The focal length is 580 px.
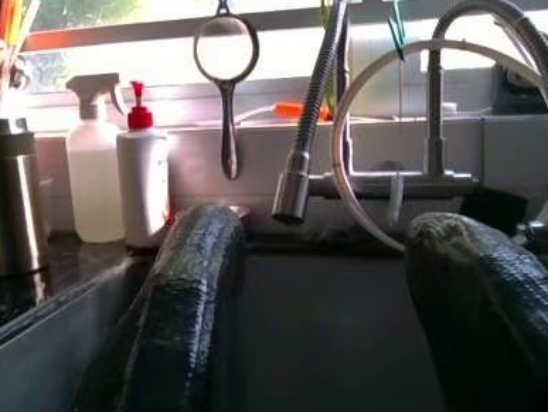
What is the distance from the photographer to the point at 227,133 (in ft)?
2.21

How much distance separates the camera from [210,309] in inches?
2.68

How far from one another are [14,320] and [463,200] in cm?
44.5

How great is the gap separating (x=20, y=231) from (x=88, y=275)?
85 mm

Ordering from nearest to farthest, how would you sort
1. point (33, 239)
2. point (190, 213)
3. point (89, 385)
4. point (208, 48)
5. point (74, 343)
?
1. point (89, 385)
2. point (190, 213)
3. point (74, 343)
4. point (33, 239)
5. point (208, 48)

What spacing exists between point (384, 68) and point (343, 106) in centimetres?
6.3

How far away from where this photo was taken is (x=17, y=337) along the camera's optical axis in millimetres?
437

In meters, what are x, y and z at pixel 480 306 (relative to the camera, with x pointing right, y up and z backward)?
(0.027, -0.013, -0.073)

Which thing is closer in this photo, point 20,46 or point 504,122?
point 504,122

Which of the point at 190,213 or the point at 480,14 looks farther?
the point at 480,14

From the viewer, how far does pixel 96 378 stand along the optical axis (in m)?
0.06

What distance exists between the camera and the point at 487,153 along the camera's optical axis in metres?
0.58

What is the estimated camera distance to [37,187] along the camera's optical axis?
1.945ft

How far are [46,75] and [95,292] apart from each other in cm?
35.6

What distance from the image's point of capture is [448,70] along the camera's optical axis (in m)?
0.60

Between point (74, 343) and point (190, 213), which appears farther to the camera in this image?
point (74, 343)

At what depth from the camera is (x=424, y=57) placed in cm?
58.3

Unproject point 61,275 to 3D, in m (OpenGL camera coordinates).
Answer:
(-0.211, -0.069, -0.558)

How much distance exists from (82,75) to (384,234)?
40.3 centimetres

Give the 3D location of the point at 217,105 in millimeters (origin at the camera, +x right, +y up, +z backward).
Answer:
(-69, 122, -685)

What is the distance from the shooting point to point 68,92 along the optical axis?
71.7 cm

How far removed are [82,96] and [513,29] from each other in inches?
18.75

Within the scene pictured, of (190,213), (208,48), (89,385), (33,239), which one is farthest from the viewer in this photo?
(208,48)
